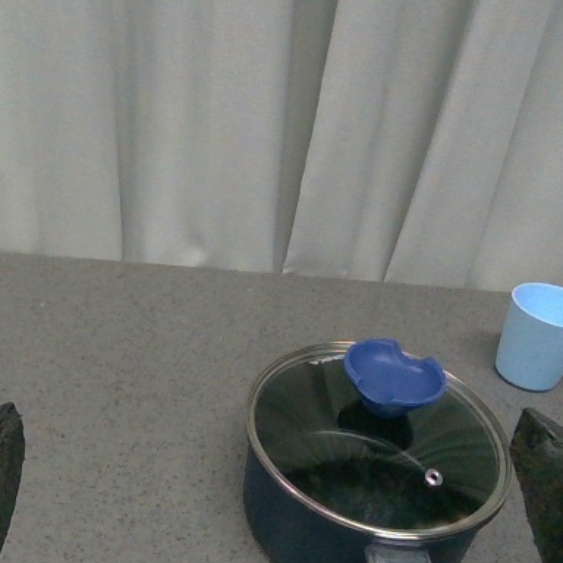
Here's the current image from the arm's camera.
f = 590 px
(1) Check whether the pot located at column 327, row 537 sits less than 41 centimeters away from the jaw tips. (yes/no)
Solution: Yes.
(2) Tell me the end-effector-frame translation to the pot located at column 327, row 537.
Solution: 5.7 centimeters to the right, 20.6 centimeters down, 14.6 centimeters forward.
